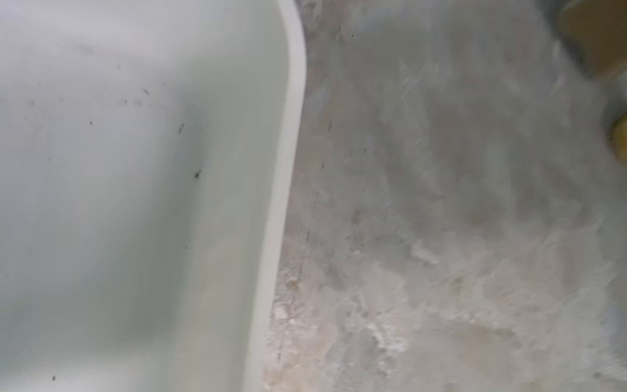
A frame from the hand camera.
(1) Please report the distance between the lens and pixel (189,366).
Solution: 7.0 inches.
(2) Need to know the nearer one: pixel (91,135) or pixel (553,323).
Solution: Pixel (91,135).
(3) Pixel (139,86) vs pixel (580,215), which is nearer the lens?
Solution: Pixel (139,86).
(4) From the camera's point of view, is pixel (372,372) more than 4 inches away?
Solution: Yep.
(5) the depth at pixel (319,155)?
Solution: 9.1 inches.
(6) In three-dimensional space, how far apart are pixel (319,155) and pixel (553,323)?
Solution: 5.4 inches.
